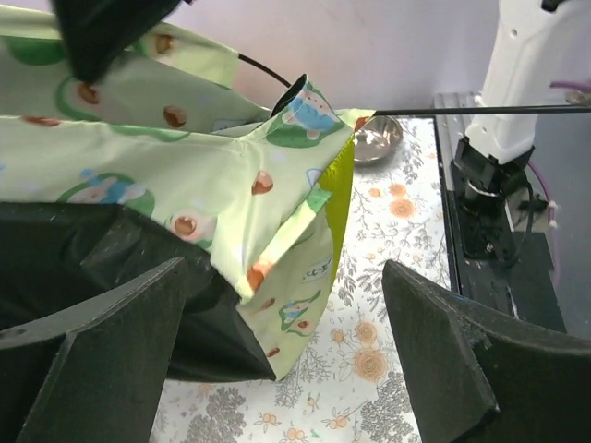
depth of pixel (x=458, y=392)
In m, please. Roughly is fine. Roughly 0.08 meters.
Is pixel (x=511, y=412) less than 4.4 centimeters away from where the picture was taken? No.
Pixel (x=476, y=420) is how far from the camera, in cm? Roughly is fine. Roughly 8 centimeters.
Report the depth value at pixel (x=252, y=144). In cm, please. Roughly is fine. Roughly 21 centimeters.
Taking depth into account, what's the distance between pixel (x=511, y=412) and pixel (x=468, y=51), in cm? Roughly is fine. Roughly 76 centimeters.
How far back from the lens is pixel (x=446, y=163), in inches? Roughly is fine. Roughly 25 inches.
